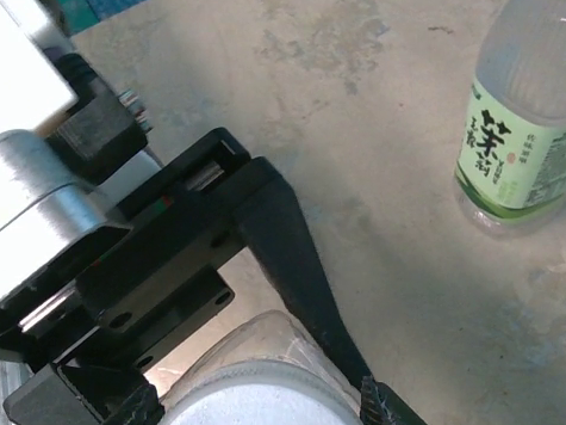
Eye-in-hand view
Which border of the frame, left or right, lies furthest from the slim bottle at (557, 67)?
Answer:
left
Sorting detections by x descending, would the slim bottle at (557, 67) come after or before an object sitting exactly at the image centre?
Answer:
before
